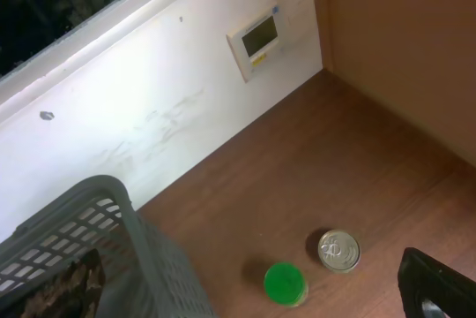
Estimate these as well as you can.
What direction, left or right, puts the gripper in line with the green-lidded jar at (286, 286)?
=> Right.
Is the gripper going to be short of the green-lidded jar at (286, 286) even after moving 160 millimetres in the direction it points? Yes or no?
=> Yes.
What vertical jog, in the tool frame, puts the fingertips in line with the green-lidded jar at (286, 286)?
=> 318 millimetres down.
